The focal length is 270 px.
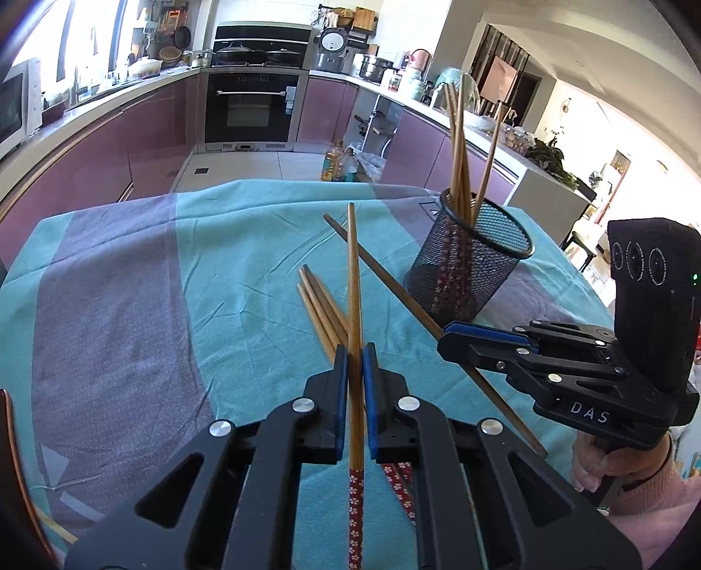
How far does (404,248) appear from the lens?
275mm

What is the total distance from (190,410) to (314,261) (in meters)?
0.153

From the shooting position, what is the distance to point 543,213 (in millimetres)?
764

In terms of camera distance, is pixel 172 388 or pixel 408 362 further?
pixel 408 362

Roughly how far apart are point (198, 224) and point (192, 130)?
7.222 ft

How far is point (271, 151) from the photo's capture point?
83.05 inches

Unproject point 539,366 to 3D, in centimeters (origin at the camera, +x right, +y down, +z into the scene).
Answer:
(8.4, 3.7, 9.6)

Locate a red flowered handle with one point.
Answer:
(354, 280)

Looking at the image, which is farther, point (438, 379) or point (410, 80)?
point (410, 80)

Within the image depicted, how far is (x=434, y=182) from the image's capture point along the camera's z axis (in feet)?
3.342

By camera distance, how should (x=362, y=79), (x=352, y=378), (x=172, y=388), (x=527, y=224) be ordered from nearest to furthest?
(x=352, y=378)
(x=172, y=388)
(x=527, y=224)
(x=362, y=79)

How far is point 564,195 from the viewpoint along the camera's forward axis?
730 millimetres

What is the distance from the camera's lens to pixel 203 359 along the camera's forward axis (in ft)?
0.477

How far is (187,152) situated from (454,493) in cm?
238.2

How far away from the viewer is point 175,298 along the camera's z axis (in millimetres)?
166

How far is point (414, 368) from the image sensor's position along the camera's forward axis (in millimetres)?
182

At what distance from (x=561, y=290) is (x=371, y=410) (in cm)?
39.4

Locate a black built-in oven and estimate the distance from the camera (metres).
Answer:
(249,107), 1.743 metres

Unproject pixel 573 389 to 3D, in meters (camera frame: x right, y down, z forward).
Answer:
(0.087, 0.041, 0.073)
